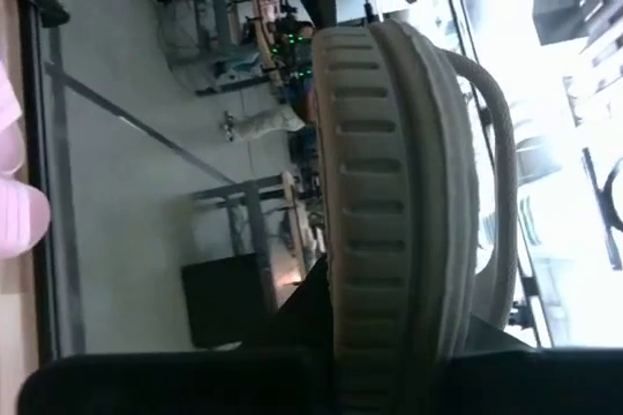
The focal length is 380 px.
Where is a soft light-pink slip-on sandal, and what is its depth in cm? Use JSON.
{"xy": [6, 206], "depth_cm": 41.6}
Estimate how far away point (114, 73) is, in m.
2.411
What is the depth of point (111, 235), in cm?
208.3
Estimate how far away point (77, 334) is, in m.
1.706
